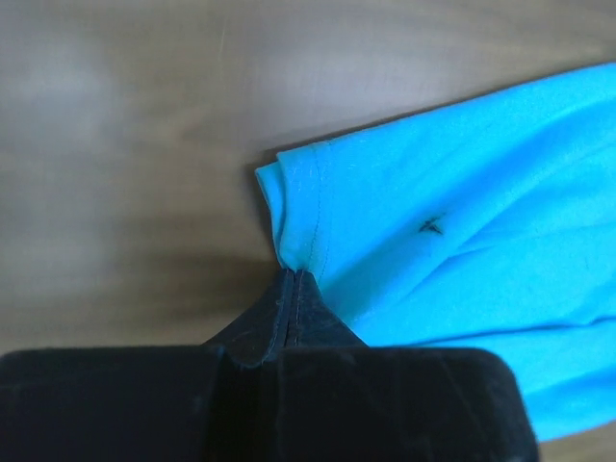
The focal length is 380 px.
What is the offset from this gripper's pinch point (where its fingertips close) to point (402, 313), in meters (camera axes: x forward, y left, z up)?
(0.032, -0.050, -0.021)

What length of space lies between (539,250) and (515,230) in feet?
0.081

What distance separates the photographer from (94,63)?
105 mm

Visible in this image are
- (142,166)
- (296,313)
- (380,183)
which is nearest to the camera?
(296,313)

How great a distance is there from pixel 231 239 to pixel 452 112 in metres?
0.103

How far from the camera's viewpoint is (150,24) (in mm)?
106

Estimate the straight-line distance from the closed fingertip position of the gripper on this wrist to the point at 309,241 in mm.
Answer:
17

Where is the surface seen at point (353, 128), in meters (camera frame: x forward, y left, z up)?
(0.139, -0.016, 0.040)

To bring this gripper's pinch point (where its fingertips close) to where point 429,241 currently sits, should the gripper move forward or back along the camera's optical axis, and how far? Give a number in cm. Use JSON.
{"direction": "forward", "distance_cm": 2.1}

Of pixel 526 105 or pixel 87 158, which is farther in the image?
pixel 526 105

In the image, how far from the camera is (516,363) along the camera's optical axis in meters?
0.217

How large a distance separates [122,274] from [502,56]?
166 millimetres

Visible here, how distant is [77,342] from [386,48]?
5.93 inches

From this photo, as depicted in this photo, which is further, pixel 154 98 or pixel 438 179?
pixel 438 179

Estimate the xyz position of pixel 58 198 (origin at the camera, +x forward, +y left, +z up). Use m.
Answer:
(0.114, 0.078, 0.012)

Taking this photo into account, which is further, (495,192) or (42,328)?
(495,192)

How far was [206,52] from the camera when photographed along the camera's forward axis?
0.113 metres

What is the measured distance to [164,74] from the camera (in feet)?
0.367

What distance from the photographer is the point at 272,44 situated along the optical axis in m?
0.119

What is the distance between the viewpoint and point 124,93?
110 mm

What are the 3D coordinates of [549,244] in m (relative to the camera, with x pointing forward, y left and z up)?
(0.196, -0.125, -0.004)

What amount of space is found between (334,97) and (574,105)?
0.393ft

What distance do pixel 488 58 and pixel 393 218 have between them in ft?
0.240

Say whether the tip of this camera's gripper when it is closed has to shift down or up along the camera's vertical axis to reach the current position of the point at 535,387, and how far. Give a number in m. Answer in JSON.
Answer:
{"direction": "down", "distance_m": 0.077}

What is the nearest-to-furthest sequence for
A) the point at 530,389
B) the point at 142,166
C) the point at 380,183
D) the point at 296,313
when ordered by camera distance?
the point at 296,313, the point at 142,166, the point at 380,183, the point at 530,389

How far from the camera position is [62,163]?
0.111m

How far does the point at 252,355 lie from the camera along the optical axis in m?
0.069
